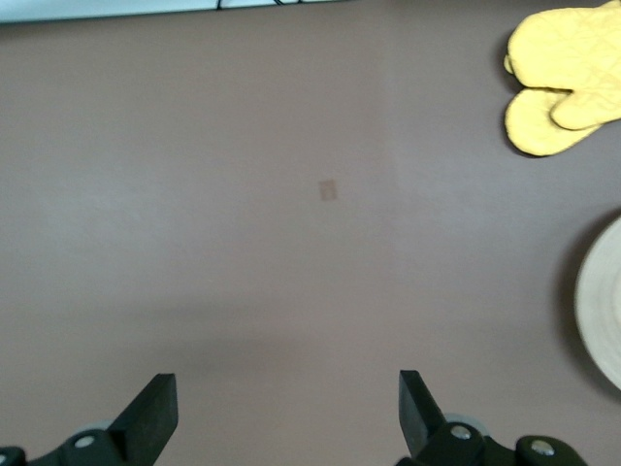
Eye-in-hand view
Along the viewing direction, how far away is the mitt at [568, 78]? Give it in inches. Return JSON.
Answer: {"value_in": 20.0}
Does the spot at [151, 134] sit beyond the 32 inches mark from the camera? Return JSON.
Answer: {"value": false}
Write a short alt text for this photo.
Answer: Two black gripper fingers over a plain greyish surface, with yellow oven mitts and part of a round, pale object at the right.
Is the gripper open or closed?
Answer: The gripper is open, with a wide gap between its two black fingers.
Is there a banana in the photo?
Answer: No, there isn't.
